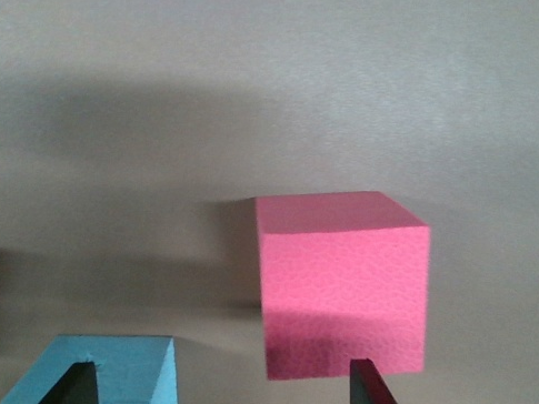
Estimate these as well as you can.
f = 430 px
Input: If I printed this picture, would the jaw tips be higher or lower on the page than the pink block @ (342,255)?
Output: lower
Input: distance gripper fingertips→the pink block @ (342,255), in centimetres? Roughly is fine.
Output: 6
